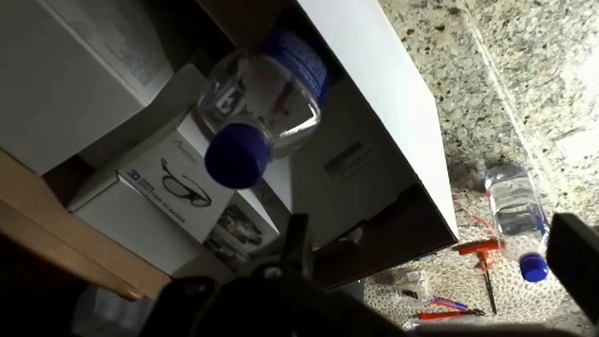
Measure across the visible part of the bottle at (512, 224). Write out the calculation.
Physical size: about 6.3 cm
Edges: (496, 229), (544, 217)
Apparent size = sqrt((544 - 496)^2 + (229 - 217)^2) = 49 px
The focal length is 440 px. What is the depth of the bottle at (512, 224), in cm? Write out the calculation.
Depth = focal length * physical size / apparent size = 440 * 6.3 / 49 = 56.6 cm
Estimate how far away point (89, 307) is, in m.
1.29
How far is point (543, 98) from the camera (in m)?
0.69
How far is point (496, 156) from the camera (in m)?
0.63
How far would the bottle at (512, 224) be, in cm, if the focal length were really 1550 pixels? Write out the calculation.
Depth = focal length * physical size / apparent size = 1550 * 6.3 / 49 = 199.3 cm
